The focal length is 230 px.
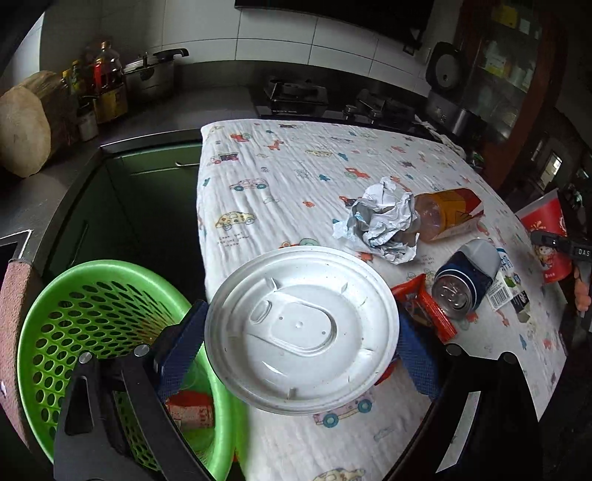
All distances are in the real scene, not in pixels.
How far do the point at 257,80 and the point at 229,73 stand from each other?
13.2cm

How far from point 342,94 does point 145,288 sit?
1144 mm

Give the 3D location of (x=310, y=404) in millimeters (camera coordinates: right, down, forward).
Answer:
(5, 72, 80)

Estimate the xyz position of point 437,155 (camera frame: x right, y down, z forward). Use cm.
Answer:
(41.8, -24.9, 56.1)

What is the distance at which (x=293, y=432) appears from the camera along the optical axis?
5.07 inches

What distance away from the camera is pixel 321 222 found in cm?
28.5

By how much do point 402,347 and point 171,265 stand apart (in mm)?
889

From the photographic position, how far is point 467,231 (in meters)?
0.333

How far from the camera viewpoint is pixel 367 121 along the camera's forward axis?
702 mm

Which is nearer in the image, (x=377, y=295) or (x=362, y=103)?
(x=377, y=295)

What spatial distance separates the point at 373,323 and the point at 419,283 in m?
0.142

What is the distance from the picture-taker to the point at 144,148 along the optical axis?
45.6cm

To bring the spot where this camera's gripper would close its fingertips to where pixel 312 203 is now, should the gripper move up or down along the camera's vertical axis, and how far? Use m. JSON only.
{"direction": "up", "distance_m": 0.082}

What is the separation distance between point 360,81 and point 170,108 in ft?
2.966

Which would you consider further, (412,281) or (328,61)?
(328,61)

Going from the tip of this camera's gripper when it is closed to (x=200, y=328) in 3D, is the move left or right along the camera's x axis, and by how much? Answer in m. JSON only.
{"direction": "left", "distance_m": 0.046}

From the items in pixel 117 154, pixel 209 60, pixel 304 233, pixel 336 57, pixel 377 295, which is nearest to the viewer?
pixel 377 295

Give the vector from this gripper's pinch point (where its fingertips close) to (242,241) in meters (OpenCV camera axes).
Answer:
(-0.061, -0.032, 0.115)

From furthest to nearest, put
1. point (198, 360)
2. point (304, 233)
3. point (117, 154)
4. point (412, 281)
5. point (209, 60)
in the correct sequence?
point (209, 60), point (117, 154), point (304, 233), point (412, 281), point (198, 360)

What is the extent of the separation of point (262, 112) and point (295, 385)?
645 mm

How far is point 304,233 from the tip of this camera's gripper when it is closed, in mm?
143

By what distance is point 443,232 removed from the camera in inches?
10.17

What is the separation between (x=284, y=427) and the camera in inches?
5.17

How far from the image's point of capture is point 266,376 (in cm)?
9.2

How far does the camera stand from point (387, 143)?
520 millimetres

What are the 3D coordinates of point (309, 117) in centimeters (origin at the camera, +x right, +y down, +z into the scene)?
(3.2, -33.8, 57.4)
